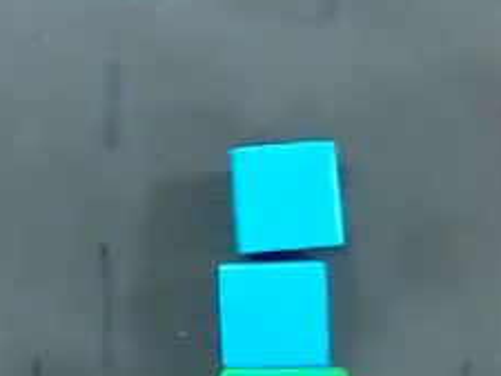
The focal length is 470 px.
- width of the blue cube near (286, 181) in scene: 2.9 cm
